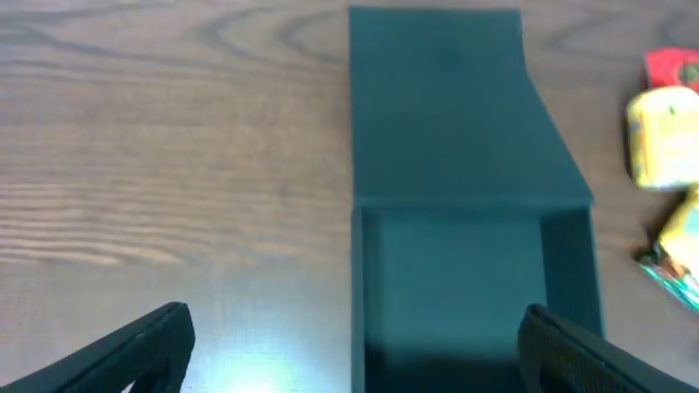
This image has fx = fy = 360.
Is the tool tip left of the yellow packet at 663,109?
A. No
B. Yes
B
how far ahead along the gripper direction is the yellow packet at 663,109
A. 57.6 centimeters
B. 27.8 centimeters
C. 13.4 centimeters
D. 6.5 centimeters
B
